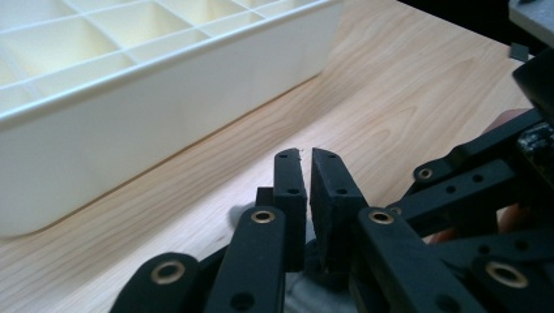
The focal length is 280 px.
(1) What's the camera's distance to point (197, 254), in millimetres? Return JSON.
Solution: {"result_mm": 155}
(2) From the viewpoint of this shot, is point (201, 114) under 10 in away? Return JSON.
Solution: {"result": true}
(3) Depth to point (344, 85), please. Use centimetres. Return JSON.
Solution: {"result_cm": 27.3}
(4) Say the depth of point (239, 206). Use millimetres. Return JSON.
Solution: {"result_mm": 177}
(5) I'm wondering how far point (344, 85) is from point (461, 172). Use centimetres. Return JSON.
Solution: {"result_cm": 17.0}
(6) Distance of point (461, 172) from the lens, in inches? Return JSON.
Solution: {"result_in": 4.8}
